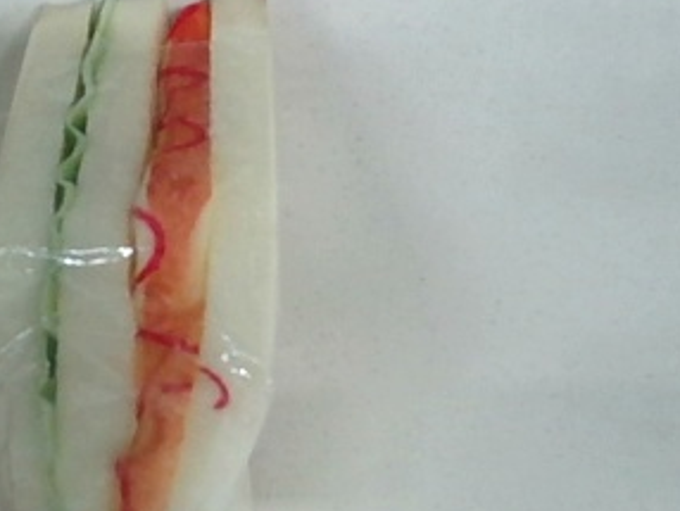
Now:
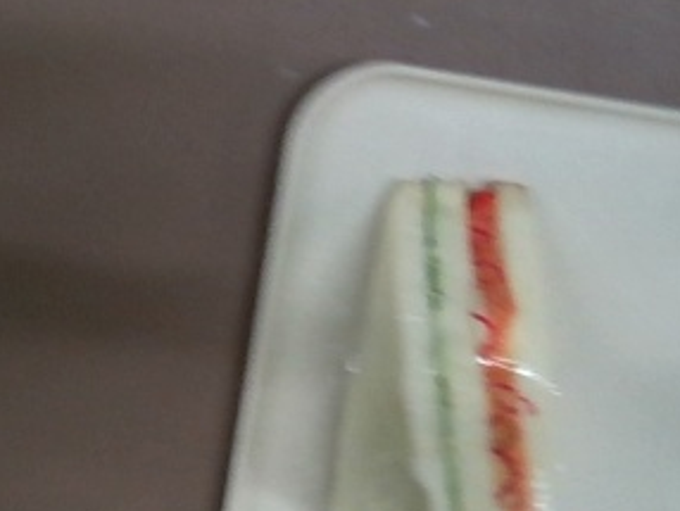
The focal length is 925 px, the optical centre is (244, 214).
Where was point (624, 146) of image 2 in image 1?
out of view
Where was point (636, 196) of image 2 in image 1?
out of view
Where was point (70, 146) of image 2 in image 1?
out of view
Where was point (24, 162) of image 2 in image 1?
out of view
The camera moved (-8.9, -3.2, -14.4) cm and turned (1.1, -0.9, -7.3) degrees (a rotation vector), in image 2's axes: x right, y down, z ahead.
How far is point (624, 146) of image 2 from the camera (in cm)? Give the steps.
Same point in image 1: out of view, so can't triangulate
Depth by eye ≈ 33.6 cm
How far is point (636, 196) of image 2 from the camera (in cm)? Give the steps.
Same point in image 1: out of view, so can't triangulate
Depth by eye ≈ 34.0 cm
